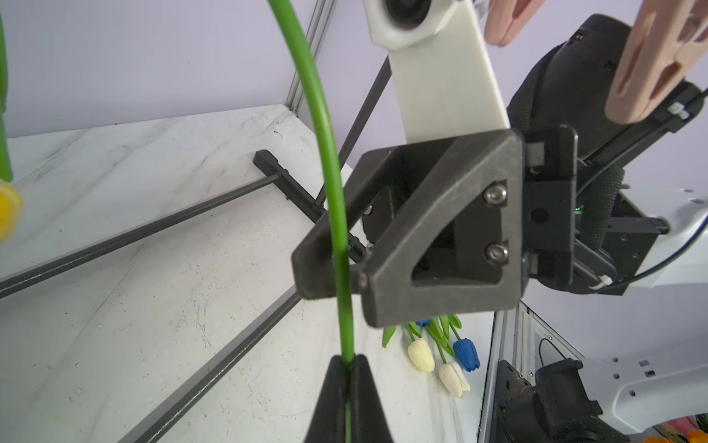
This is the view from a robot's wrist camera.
* **measured depth of point (242, 442):** 10.5 in
* **front-most of point (225, 194), point (363, 195):** point (363, 195)
* **depth reading for point (306, 17):** 24.2 in
* **range offset point (77, 173) behind point (485, 114):** 9.3 in
* **point (151, 266) z-depth:** 12.7 in
* **point (151, 266) ↔ point (363, 195) distance:** 13.1 in
